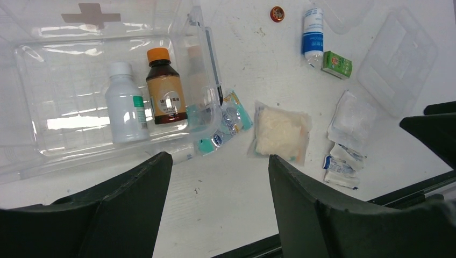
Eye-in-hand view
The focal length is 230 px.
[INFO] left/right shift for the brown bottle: 8 centimetres to the left
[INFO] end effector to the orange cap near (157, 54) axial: 19 centimetres
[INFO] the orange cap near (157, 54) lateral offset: 9 centimetres to the left
